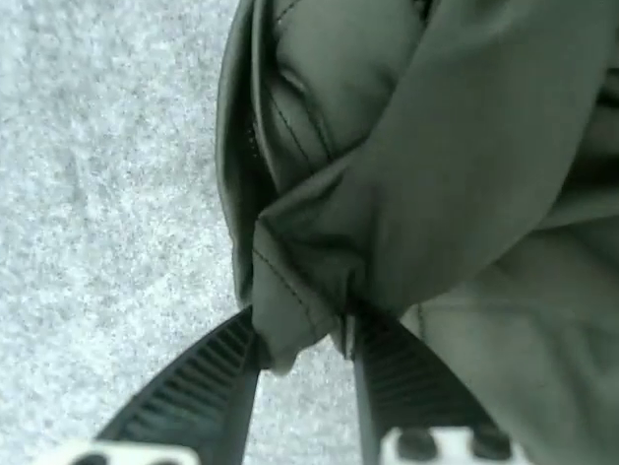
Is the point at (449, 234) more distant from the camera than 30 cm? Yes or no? no
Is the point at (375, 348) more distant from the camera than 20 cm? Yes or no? no
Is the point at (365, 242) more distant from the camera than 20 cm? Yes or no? no
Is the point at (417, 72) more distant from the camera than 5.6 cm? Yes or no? yes
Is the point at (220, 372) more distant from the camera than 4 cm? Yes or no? yes
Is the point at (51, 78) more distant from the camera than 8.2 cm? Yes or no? yes
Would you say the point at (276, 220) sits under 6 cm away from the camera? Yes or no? no
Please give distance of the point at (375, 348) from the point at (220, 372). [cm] 3.6 cm
